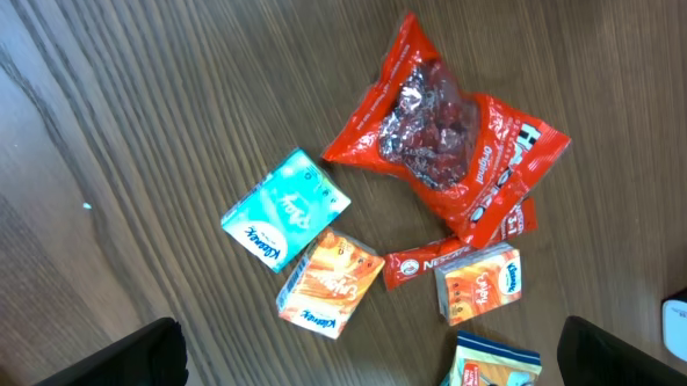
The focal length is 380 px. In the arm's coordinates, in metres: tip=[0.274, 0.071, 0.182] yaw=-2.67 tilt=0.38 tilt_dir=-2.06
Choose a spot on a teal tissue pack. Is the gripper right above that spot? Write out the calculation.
Teal tissue pack: at (293, 204)
Where the gripper would land: (293, 197)
Error right in the picture ≈ -0.001 m
Error up in the picture ≈ -0.005 m
Picture right, in the arm's axes = (cos(yaw), sin(yaw)) = (cos(-2.67), sin(-2.67)) = (-0.891, -0.454)
Picture up, in the arm's axes = (-sin(yaw), cos(yaw)) = (0.454, -0.891)
Move = error right × picture right + error up × picture up = -0.001 × (-0.891, -0.454) + (-0.005) × (0.454, -0.891) = (-0.001, 0.005) m
New position = tip + move = (0.274, 0.071) + (-0.001, 0.005) = (0.273, 0.076) m
Distance to move = √((-0.001)² + 0.005²) = 0.005 m
Lined up (within 0.02 m)? 0.005 < 0.02, so yes
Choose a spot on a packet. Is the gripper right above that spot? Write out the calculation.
Packet: at (337, 270)
Where the gripper would land: (293, 197)
Error right in the picture ≈ 0.028 m
Error up in the picture ≈ -0.057 m
Picture right, in the arm's axes = (cos(yaw), sin(yaw)) = (cos(-2.67), sin(-2.67)) = (-0.891, -0.454)
Picture up, in the arm's axes = (-sin(yaw), cos(yaw)) = (0.454, -0.891)
Move = error right × picture right + error up × picture up = 0.028 × (-0.891, -0.454) + (-0.057) × (0.454, -0.891) = (-0.051, 0.038) m
New position = tip + move = (0.274, 0.071) + (-0.051, 0.038) = (0.223, 0.109) m
Distance to move = √((-0.051)² + 0.038²) = 0.064 m
Lined up (within 0.02 m)? 0.064 ≥ 0.02, so no
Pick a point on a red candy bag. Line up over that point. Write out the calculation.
Red candy bag: at (436, 136)
Where the gripper would land: (293, 197)
Error right in the picture ≈ 0.100 m
Error up in the picture ≈ 0.040 m
Picture right, in the arm's axes = (cos(yaw), sin(yaw)) = (cos(-2.67), sin(-2.67)) = (-0.891, -0.454)
Picture up, in the arm's axes = (-sin(yaw), cos(yaw)) = (0.454, -0.891)
Move = error right × picture right + error up × picture up = 0.100 × (-0.891, -0.454) + 0.040 × (0.454, -0.891) = (-0.071, -0.081) m
New position = tip + move = (0.274, 0.071) + (-0.071, -0.081) = (0.203, -0.010) m
Distance to move = √((-0.071)² + (-0.081)²) = 0.108 m
Lined up already (within 0.02 m)? 0.108 ≥ 0.02, so no
